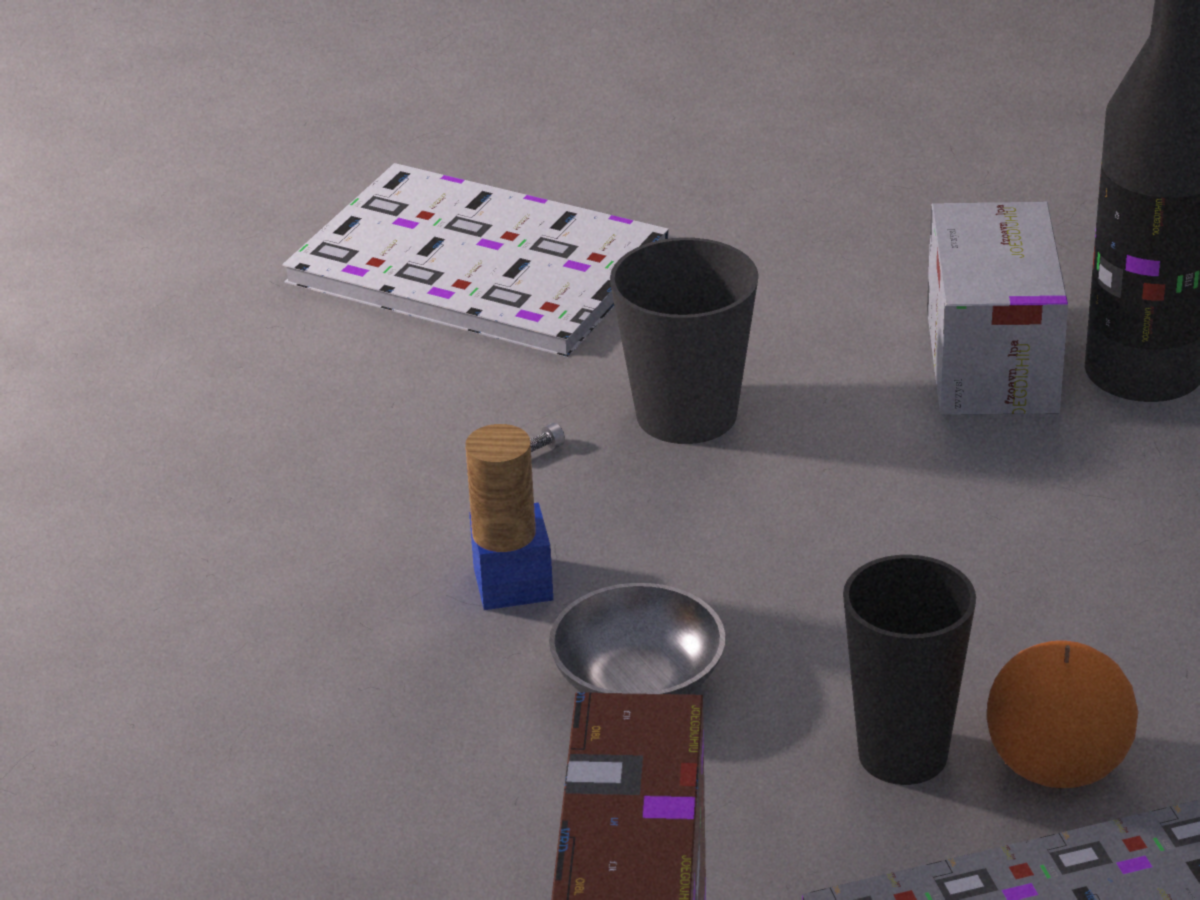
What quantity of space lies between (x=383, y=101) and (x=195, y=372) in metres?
0.372

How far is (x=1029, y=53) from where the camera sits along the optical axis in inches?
83.70

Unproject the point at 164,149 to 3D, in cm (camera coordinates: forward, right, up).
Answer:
(205.1, -32.3, 22.3)

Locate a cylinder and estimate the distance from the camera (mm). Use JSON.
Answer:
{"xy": [500, 487], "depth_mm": 1553}

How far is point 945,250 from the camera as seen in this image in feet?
5.727

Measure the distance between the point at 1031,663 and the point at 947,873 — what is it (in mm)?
124

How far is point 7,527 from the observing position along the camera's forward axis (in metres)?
1.683

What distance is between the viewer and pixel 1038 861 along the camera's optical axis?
1.396m

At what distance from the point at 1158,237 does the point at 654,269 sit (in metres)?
0.310

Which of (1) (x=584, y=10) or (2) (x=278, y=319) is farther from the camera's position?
(1) (x=584, y=10)

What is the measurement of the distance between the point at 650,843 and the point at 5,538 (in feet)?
2.139

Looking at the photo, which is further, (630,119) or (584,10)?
(584,10)

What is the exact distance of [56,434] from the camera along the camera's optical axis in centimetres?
176.0

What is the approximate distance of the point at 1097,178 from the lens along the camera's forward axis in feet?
6.470

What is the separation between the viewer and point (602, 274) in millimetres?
1864

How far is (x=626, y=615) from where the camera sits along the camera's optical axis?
1573 millimetres

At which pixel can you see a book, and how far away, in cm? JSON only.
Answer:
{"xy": [472, 258], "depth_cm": 188.6}

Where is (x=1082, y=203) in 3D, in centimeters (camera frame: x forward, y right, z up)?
(194.5, 33.9, 17.3)

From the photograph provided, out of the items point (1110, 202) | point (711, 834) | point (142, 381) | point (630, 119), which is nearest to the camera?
point (711, 834)
